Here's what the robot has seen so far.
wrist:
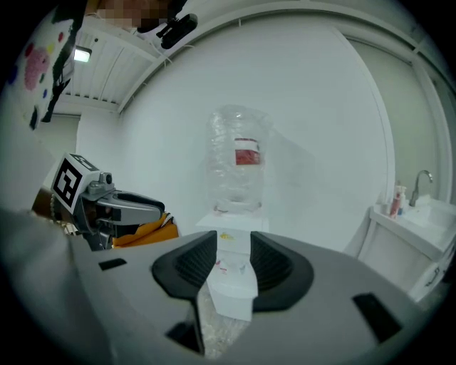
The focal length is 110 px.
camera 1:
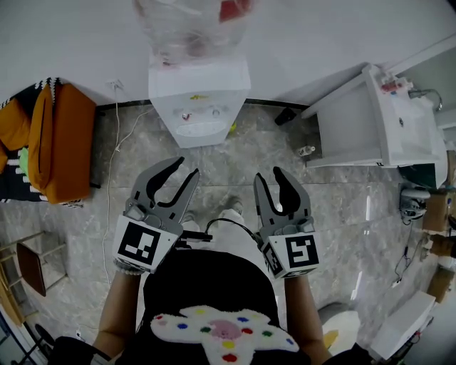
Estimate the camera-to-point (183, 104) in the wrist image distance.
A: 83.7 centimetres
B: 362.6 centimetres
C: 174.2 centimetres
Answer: A
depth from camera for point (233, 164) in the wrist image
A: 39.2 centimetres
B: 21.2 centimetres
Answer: A
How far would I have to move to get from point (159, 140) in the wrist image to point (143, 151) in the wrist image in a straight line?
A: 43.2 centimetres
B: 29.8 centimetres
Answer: A
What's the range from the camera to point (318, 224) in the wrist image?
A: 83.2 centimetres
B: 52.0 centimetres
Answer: B
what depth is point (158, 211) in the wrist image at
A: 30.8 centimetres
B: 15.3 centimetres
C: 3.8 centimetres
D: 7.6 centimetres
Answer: B
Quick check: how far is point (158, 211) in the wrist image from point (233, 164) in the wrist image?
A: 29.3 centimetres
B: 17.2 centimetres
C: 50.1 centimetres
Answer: A
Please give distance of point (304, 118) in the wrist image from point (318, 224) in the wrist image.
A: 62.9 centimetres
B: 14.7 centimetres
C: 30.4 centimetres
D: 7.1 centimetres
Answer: A
